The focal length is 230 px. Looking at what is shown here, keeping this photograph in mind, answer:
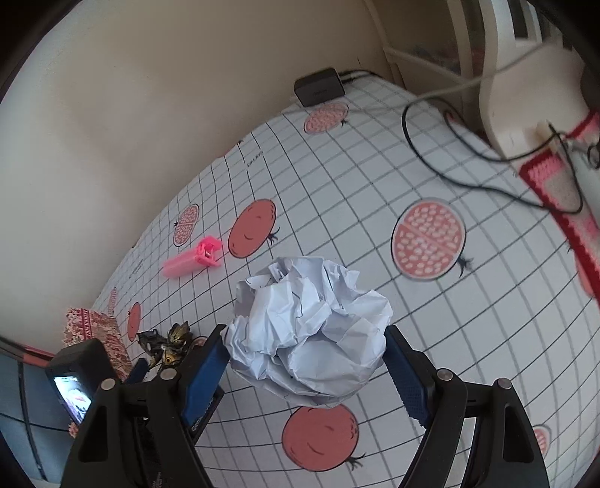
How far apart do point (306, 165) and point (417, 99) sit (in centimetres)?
16.3

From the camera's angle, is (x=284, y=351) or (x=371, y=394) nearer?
(x=284, y=351)

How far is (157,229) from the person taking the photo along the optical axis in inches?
14.93

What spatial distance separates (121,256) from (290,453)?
1.867 feet

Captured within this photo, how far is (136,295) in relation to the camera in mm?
350

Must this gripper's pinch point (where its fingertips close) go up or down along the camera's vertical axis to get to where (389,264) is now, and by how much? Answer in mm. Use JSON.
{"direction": "up", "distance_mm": 34}

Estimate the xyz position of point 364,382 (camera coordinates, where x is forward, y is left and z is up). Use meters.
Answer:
(0.094, -0.028, -0.056)

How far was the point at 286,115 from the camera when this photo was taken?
295 millimetres

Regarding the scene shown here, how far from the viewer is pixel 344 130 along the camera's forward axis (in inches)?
9.08

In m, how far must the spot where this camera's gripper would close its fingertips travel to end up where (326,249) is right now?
0.079

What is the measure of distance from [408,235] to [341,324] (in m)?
0.100

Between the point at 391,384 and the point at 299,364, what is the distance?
0.080 meters

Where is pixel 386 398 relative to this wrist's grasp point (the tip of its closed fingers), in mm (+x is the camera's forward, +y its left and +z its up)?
(1, -56, -58)

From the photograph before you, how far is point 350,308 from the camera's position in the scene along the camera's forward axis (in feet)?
0.346

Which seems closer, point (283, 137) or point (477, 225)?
point (477, 225)

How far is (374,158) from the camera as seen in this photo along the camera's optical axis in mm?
199

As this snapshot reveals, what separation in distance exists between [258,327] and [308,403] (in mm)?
46

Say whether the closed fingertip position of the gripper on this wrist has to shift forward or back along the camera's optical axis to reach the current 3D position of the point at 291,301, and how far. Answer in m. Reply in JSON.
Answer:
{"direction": "back", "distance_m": 0.026}

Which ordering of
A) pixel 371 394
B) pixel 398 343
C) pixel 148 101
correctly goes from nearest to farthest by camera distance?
pixel 398 343
pixel 371 394
pixel 148 101

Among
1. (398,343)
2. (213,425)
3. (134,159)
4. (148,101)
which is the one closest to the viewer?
(398,343)

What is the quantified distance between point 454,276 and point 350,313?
92mm

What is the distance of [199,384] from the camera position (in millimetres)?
71

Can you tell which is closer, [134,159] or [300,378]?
[300,378]

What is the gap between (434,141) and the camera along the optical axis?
176 mm

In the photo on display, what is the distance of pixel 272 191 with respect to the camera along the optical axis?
0.810 feet

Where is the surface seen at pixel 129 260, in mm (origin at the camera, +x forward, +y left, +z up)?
(421, 394, -1)

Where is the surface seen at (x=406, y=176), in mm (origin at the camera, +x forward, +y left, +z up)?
(178, -90, 72)
